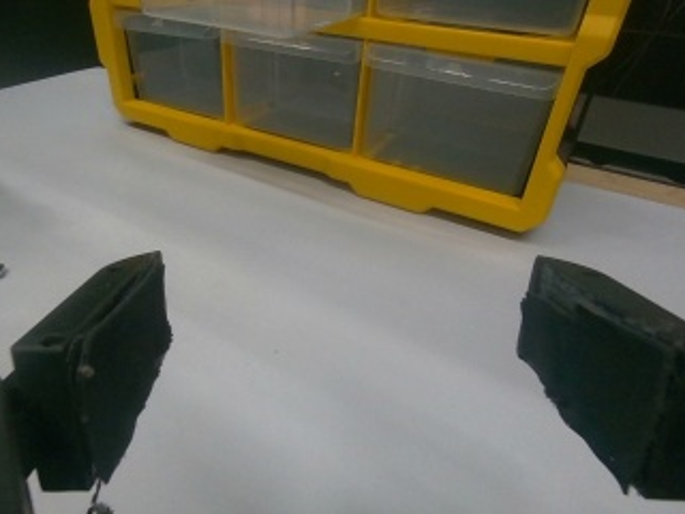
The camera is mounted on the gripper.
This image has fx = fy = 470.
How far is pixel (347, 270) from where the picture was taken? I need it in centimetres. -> 27.5 cm.
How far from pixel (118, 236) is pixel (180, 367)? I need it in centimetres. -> 12.4 cm.
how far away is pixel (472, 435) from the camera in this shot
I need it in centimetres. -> 19.1 cm.
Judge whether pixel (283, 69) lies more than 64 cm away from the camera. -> Nope.
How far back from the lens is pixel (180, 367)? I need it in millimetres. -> 204 mm.
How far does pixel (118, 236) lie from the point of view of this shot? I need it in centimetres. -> 28.5 cm.
